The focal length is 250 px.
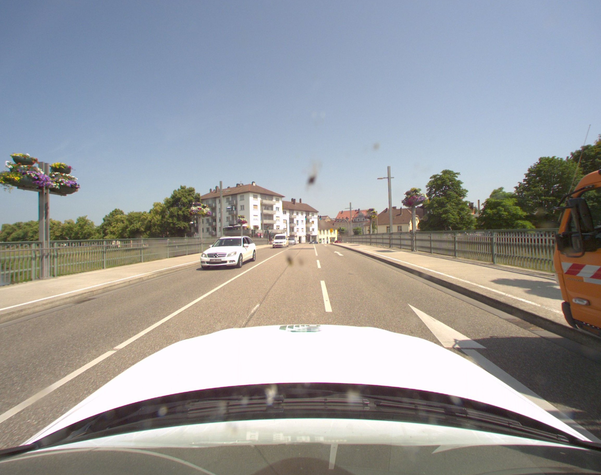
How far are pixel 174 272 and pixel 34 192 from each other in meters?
5.26

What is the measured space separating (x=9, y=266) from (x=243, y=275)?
22.8ft

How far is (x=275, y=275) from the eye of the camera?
8.84 m

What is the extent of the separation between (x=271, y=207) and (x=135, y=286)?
69256 mm

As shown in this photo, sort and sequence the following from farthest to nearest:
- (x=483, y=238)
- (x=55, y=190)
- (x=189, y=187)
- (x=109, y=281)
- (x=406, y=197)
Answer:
(x=189, y=187) → (x=406, y=197) → (x=483, y=238) → (x=55, y=190) → (x=109, y=281)

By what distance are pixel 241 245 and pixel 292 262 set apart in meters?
2.99

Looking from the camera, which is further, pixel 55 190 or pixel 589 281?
pixel 55 190

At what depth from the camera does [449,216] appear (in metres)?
40.7

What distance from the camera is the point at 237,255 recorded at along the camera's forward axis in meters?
11.5

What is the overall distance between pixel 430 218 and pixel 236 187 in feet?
183

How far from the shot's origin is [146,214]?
74682 millimetres

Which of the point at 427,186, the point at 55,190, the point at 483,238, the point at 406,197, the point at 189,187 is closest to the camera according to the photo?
the point at 55,190

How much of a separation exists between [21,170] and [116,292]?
16.9 feet

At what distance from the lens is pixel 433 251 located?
14.5 meters

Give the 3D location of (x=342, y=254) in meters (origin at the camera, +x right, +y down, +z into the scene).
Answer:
(2.91, 1.15, 17.61)

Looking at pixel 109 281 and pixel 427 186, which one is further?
pixel 427 186

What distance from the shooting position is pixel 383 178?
72.0 feet

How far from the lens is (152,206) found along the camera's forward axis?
254 feet

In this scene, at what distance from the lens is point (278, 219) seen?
7900 centimetres

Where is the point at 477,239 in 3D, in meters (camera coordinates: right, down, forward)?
(7.29, 0.09, 10.56)

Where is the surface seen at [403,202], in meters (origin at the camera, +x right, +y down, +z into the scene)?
(7.17, -2.41, 17.72)

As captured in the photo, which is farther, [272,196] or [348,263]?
[272,196]

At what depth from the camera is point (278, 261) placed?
1340 centimetres
